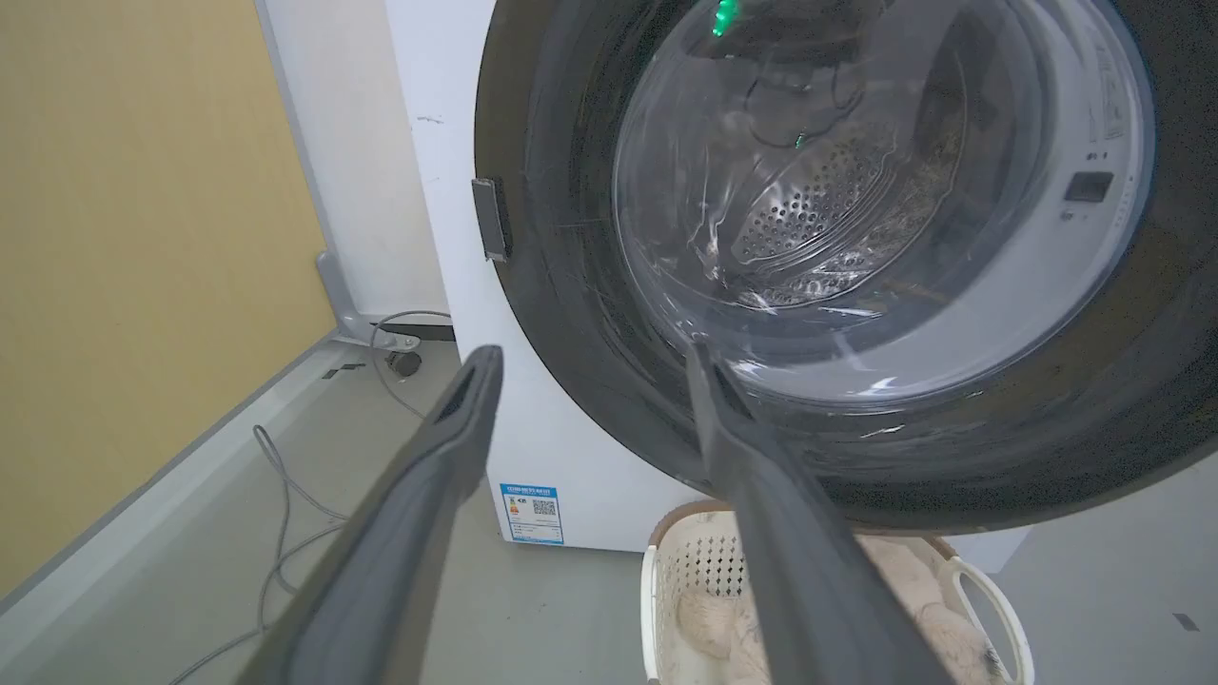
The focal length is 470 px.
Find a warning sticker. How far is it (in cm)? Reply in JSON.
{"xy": [530, 502], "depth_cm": 56.6}
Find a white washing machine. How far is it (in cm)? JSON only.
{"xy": [873, 188], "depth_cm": 38.1}
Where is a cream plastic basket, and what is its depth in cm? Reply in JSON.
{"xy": [696, 553], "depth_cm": 51.9}
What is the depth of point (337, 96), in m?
0.875
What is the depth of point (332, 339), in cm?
106.4
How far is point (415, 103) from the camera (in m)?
0.344
